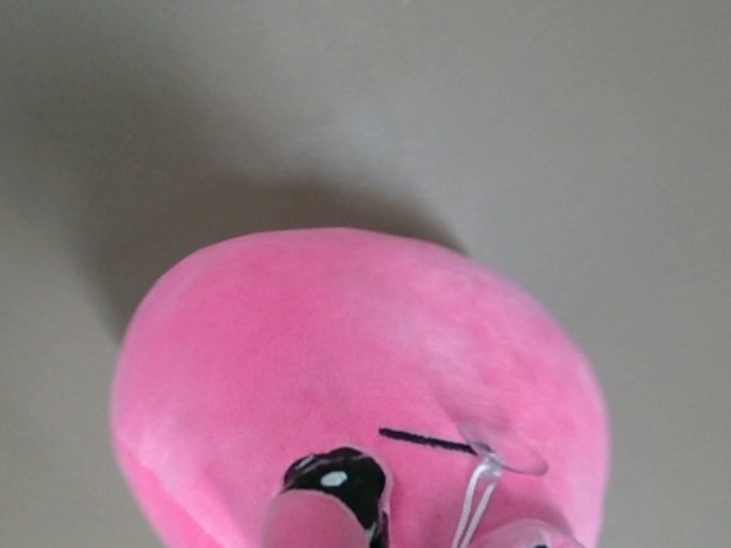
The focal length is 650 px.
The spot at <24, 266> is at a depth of 304 millimetres.
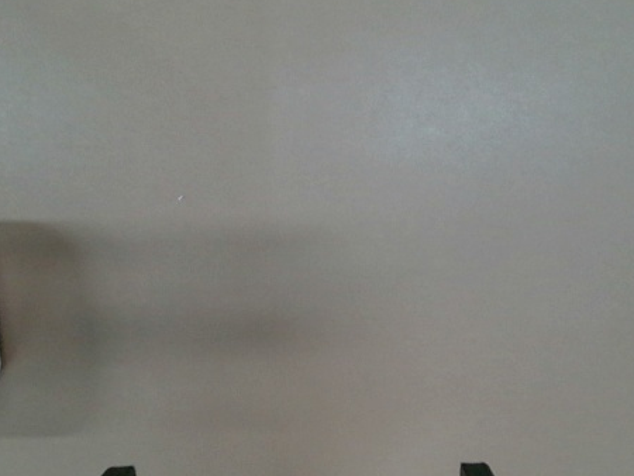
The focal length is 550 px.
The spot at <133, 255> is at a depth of 605 millimetres.
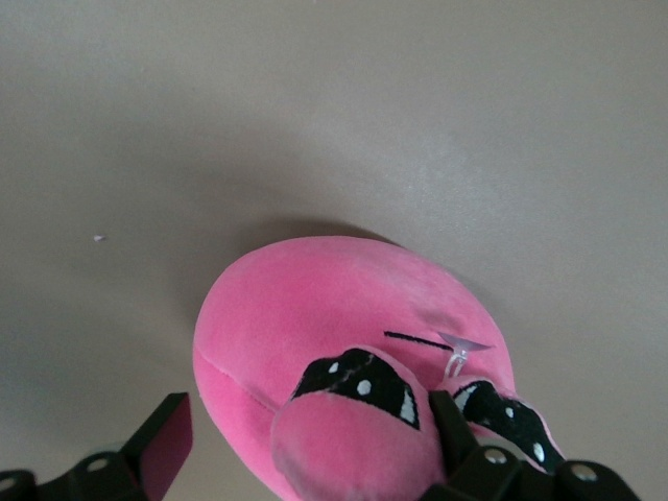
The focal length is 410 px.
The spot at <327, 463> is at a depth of 120 millimetres.
